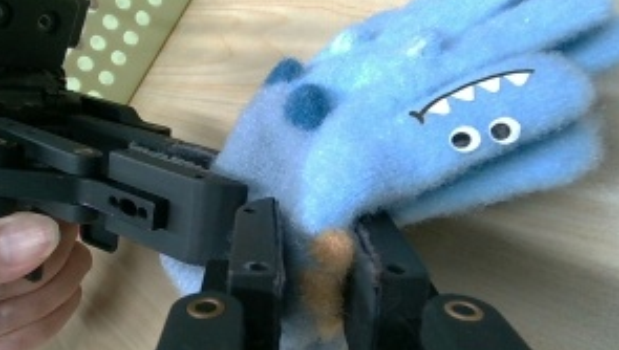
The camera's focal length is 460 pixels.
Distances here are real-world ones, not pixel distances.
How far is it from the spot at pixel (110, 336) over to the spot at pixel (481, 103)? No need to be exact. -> 0.19 m
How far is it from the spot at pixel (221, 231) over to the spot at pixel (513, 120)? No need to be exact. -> 0.07 m
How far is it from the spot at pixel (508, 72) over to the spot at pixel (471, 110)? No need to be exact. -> 0.01 m
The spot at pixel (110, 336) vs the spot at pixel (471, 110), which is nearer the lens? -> the spot at pixel (471, 110)
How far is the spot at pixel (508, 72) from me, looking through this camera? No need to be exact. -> 0.09 m
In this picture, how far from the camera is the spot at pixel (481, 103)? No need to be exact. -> 0.09 m
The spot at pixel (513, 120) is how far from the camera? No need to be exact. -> 0.08 m
